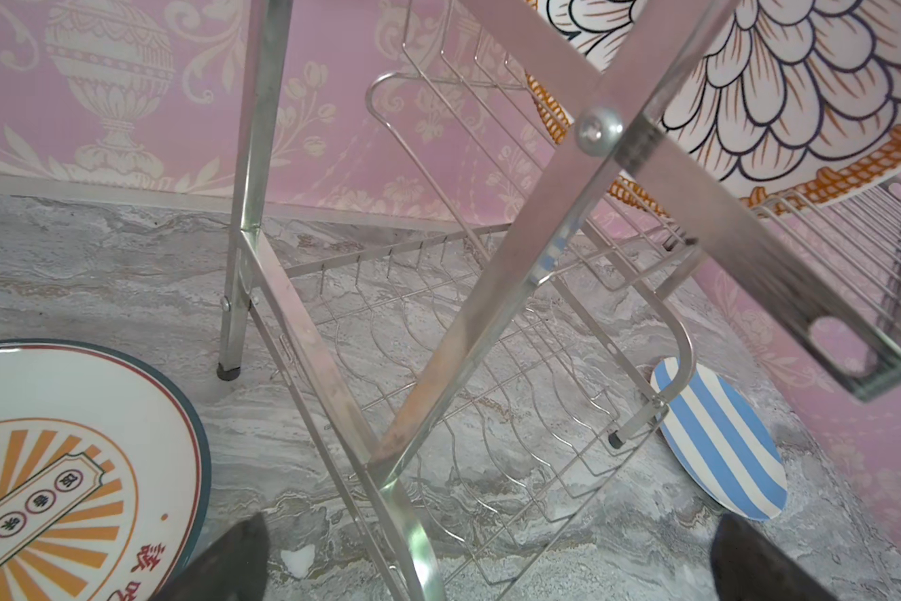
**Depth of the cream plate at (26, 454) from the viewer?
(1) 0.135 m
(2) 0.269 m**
2

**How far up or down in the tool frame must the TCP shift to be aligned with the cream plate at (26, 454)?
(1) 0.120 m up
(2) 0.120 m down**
2

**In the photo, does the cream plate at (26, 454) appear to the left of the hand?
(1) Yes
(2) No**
1

